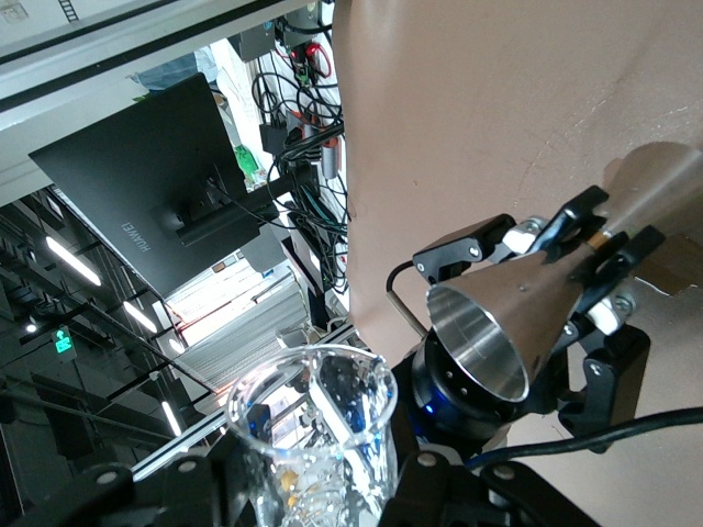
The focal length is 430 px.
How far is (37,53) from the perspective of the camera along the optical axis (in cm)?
33.1

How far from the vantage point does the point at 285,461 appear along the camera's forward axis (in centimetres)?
11.7

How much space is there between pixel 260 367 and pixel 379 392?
42 millimetres

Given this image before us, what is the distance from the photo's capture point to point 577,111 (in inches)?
12.63

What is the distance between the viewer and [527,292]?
145mm

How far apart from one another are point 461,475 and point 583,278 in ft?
0.304

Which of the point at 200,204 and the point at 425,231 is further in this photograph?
the point at 200,204

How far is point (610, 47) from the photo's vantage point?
27.6 cm

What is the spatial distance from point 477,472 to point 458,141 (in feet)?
1.133

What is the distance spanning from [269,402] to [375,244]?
0.720 metres

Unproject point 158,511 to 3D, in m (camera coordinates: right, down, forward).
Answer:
(-0.045, 0.057, 0.097)

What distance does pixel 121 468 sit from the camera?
10.8cm

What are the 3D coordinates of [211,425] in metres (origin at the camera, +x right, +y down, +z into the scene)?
(-0.457, 0.512, 1.352)

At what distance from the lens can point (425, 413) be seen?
277 millimetres

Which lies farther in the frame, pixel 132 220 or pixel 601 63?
pixel 132 220

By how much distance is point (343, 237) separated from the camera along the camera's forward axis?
1.047 m

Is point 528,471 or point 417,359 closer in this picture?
point 528,471
